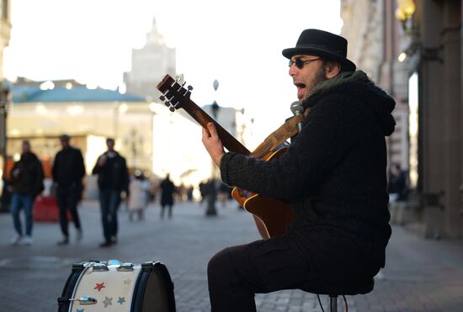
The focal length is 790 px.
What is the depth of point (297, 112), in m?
3.570
